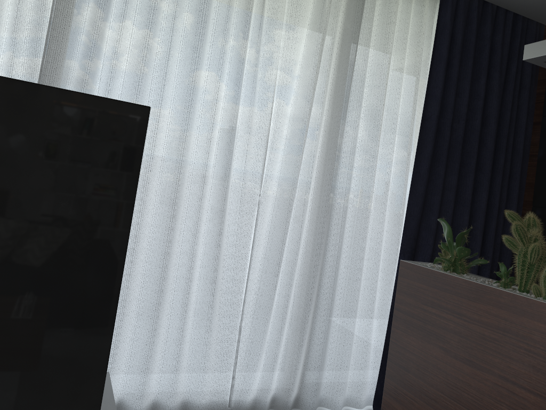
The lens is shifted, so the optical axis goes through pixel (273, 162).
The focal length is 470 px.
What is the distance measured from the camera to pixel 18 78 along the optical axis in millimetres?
2047

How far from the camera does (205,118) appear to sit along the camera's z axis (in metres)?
2.36

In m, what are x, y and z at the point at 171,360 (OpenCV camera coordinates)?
(-0.49, 0.95, 2.28)

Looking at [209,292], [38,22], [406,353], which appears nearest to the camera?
[406,353]

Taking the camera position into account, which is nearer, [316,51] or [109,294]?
[109,294]

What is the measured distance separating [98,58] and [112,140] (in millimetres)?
1401

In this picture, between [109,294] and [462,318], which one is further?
[462,318]

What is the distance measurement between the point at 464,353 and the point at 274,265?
1.10 m

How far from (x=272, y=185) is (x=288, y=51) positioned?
72cm

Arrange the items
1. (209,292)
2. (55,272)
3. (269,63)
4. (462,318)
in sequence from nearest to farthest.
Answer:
1. (55,272)
2. (462,318)
3. (209,292)
4. (269,63)

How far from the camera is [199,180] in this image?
2331 millimetres

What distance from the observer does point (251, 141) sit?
96.1 inches

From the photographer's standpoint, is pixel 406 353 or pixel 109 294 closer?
pixel 109 294

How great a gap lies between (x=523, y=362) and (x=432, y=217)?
150 centimetres

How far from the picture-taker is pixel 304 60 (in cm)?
259

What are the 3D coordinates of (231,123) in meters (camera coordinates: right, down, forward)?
(-0.21, -0.20, 2.36)

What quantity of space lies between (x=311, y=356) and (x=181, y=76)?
5.43 feet

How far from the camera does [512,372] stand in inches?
55.0

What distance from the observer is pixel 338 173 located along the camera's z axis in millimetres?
2679

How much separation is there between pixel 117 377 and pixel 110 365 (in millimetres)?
85

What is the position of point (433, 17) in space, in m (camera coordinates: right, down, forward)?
(0.98, -0.89, 2.87)

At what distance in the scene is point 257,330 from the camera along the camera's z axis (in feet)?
8.04

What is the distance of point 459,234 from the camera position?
1.75 metres
